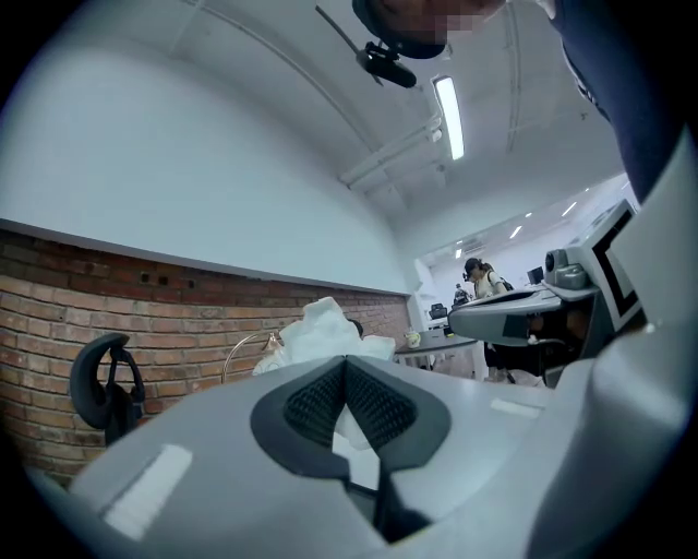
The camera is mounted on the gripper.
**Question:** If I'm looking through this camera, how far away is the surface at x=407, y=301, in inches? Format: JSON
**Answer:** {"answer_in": 115.7}

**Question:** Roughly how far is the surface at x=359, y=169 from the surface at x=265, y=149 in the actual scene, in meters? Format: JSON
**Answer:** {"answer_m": 1.126}

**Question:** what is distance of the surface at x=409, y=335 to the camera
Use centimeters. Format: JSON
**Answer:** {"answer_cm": 160.1}

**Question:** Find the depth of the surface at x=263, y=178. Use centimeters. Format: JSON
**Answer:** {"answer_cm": 83.6}

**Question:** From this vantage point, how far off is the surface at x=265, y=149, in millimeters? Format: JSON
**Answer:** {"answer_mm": 900}

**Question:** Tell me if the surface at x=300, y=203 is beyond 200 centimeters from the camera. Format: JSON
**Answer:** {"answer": false}

